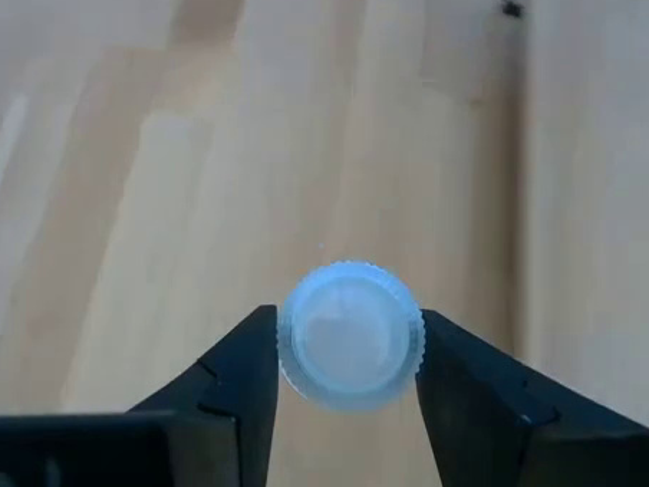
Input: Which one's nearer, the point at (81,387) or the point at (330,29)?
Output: point at (81,387)
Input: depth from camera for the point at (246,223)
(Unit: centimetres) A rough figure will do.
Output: 31
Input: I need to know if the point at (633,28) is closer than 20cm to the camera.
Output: no
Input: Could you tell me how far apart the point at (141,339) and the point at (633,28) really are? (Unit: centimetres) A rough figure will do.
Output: 39
